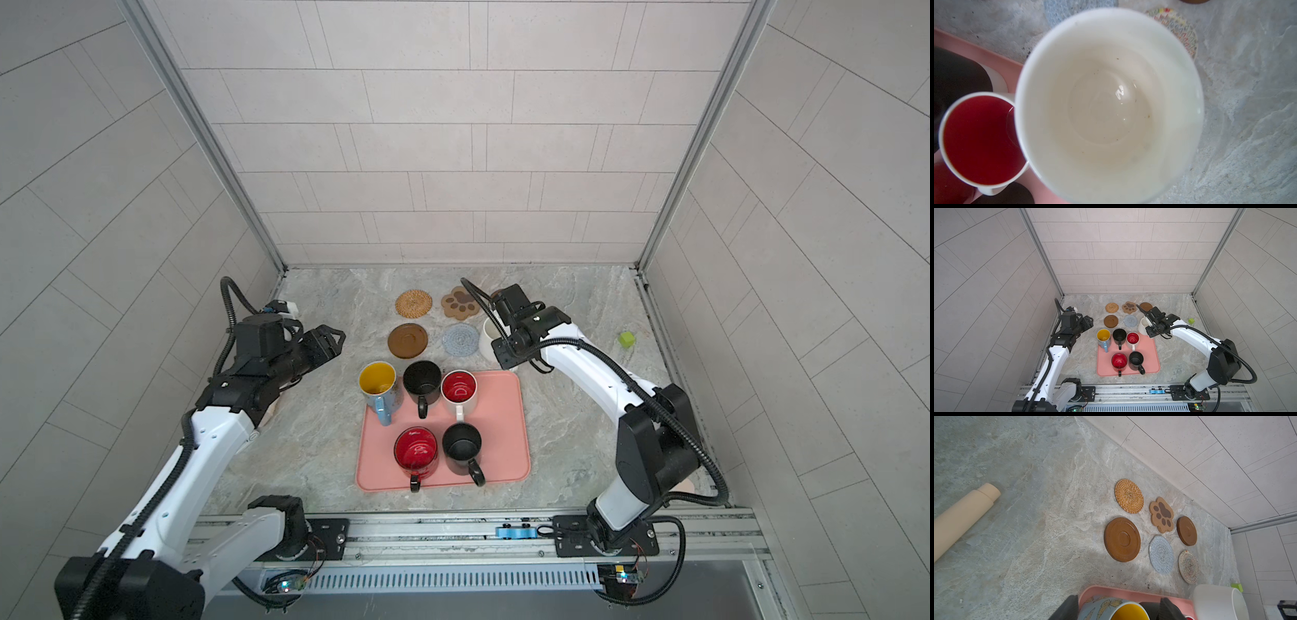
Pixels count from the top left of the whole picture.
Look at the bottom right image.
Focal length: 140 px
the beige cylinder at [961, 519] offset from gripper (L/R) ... left 0.23 m
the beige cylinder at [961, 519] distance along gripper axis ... 0.12 m
